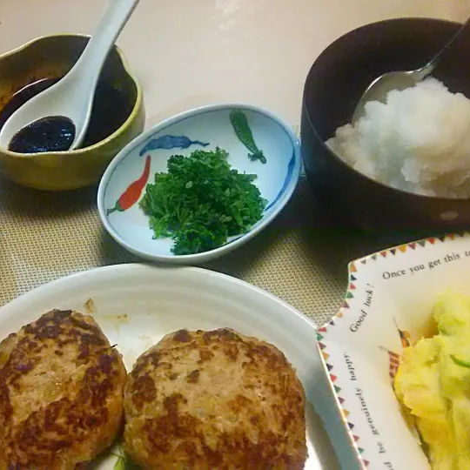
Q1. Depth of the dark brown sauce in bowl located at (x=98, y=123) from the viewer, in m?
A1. ~0.378 m.

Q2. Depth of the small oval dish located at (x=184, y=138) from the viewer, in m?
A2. ~0.375 m.

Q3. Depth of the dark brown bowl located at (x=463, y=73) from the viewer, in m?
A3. ~0.342 m.

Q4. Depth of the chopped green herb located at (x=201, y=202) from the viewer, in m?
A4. ~0.341 m.

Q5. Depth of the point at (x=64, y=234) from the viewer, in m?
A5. ~0.361 m.

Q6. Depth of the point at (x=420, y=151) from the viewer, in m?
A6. ~0.300 m.

